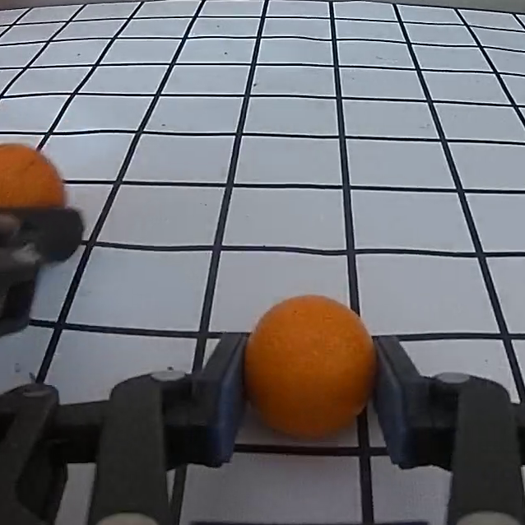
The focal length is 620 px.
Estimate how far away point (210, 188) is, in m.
0.248
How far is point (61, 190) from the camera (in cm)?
21.0
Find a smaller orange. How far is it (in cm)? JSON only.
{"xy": [308, 358], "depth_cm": 12.9}
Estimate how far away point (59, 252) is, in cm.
19.4
